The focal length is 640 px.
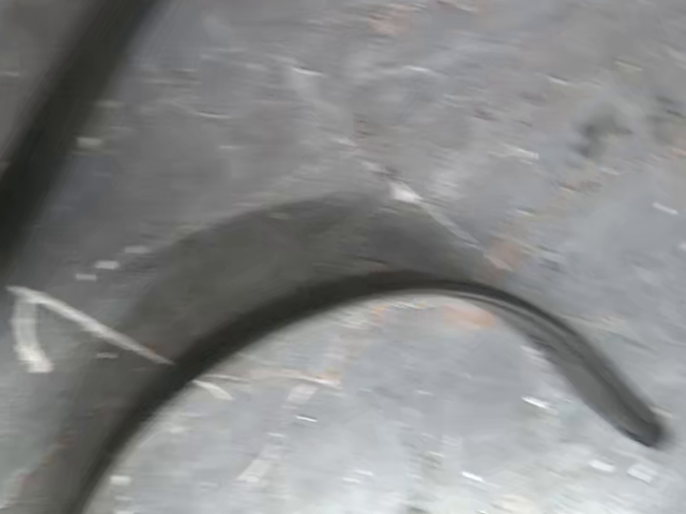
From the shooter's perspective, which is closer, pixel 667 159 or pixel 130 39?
pixel 130 39

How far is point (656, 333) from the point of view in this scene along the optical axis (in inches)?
8.35

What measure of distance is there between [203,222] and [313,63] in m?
0.053

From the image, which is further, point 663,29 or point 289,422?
point 663,29

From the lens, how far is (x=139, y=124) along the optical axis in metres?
0.177

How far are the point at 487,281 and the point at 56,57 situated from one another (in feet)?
0.455

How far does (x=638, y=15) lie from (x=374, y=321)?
109 mm

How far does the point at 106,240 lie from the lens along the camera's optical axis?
0.576 ft

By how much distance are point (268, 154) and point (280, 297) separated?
0.039m

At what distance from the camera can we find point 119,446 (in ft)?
0.583

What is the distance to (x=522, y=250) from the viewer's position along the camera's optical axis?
203 millimetres

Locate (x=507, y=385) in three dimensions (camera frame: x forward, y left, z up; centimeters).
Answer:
(20.3, -4.3, -3.5)

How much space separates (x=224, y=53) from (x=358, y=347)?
0.089m

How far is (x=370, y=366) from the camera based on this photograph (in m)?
0.194

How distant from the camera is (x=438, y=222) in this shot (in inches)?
7.78

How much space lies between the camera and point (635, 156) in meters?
0.210

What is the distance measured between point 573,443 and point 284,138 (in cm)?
11.7

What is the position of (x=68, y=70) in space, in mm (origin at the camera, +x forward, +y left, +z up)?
(172, 79, 51)

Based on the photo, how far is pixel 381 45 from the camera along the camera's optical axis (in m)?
0.193

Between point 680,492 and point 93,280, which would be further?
point 680,492

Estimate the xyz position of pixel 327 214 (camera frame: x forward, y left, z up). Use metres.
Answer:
(0.190, 0.006, 0.011)
